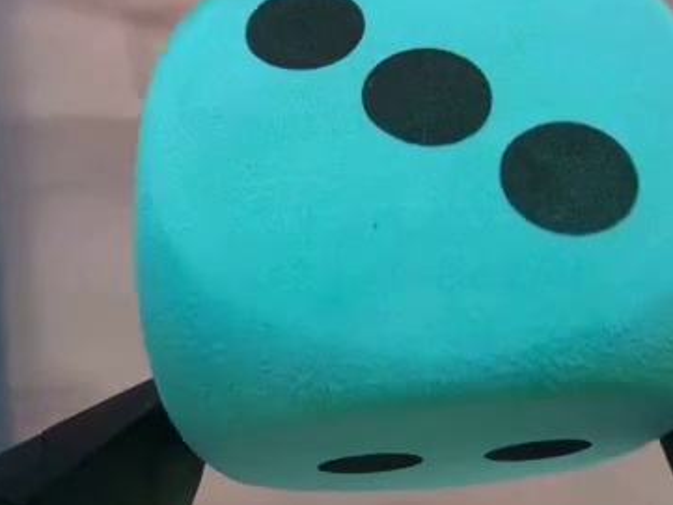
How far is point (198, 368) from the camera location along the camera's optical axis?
0.072 meters

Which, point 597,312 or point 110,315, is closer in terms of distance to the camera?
point 597,312

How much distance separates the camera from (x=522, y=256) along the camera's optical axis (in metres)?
0.069

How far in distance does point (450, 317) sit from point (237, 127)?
0.034 meters

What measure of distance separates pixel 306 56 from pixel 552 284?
4.1 cm

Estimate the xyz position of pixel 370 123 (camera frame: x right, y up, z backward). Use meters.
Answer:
(0.004, 0.015, -0.073)

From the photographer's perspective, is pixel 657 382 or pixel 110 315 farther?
pixel 110 315

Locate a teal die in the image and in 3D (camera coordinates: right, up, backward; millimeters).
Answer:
(422,215), at (10, 4, -70)

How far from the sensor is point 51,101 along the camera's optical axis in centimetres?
20.7

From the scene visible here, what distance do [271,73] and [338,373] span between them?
37 millimetres

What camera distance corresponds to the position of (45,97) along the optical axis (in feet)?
0.678

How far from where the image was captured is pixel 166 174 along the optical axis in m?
0.073

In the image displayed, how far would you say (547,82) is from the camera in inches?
2.89

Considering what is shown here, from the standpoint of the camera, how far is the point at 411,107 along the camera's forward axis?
0.240 ft

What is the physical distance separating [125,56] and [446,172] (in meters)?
0.166

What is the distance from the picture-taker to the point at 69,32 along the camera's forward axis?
204 mm

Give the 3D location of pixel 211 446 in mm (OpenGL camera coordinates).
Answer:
(-16, -26, -81)
